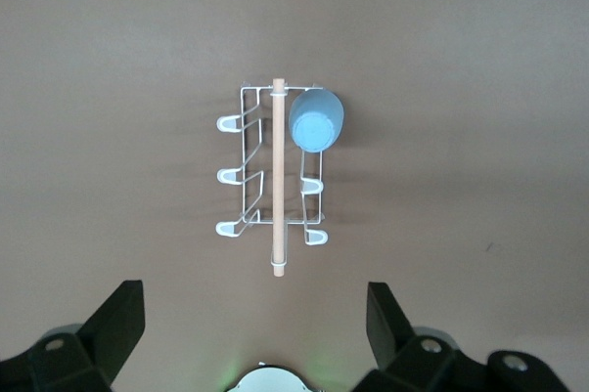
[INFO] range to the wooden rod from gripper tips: 323 millimeters
